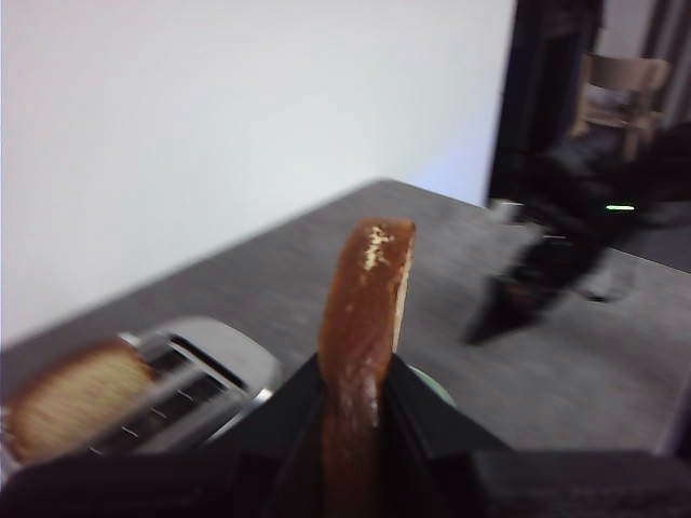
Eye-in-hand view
how much deeper in the frame is the surface at (411, 154) than the bread at (365, 323)
(in millimetres) Answer: 1254 millimetres
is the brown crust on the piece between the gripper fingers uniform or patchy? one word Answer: Patchy
Quick check: how far is the surface at (283, 284) from the surface at (605, 176)? (in millimetres) Answer: 546 millimetres
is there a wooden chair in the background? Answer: Yes, at the top right
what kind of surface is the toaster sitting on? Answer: A plain grey surface
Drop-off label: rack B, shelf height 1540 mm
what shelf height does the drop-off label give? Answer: The label gives a shelf height of 1540 mm.
Calculate the distance from the bread at (365, 323) to the surface at (376, 187). (in millimetres) Answer: 1141 millimetres
